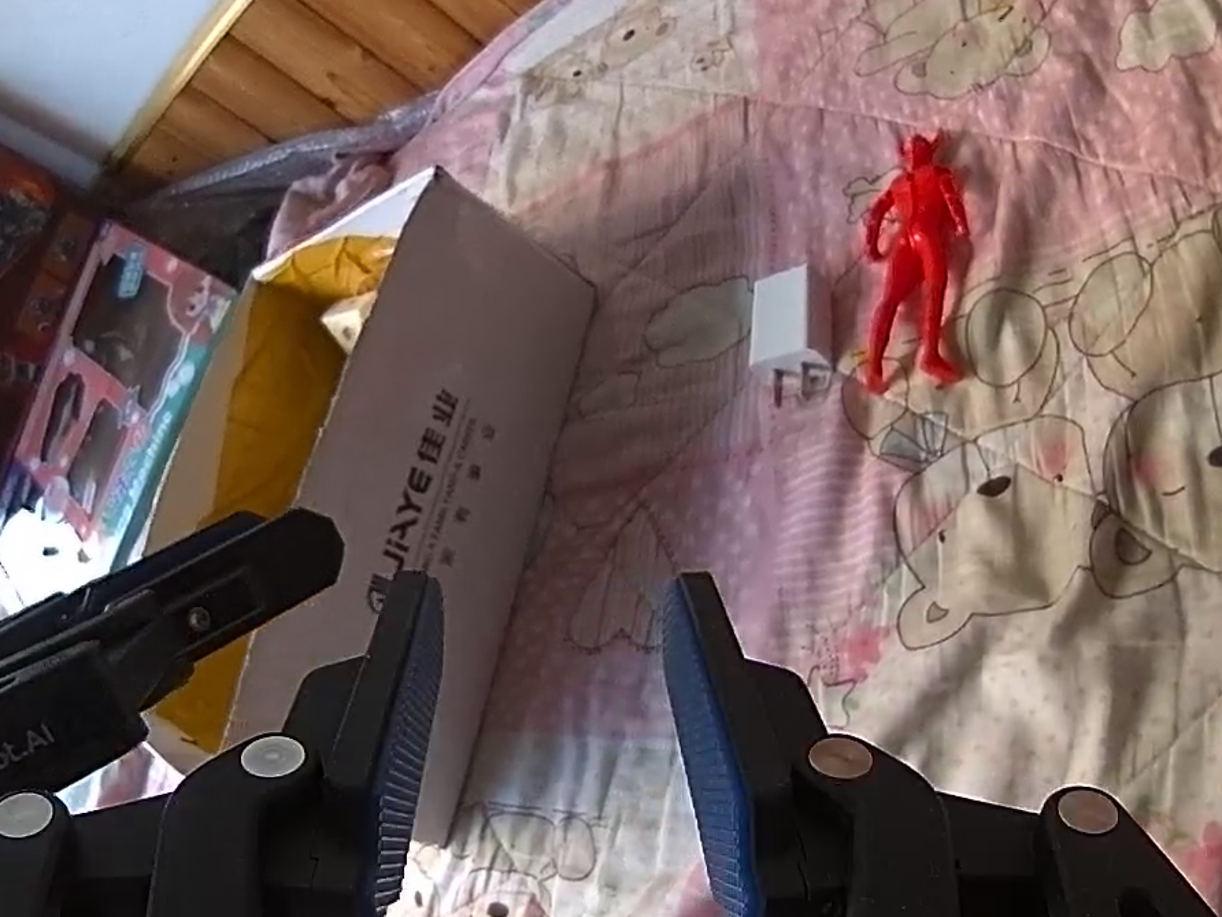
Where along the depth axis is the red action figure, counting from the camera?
0.309 m or so.
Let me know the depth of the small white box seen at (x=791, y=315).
About 0.329 m.
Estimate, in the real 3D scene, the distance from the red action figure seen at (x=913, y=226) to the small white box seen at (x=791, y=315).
The distance is about 0.062 m.
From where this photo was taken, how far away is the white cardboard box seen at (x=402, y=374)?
I'd estimate 0.371 m.
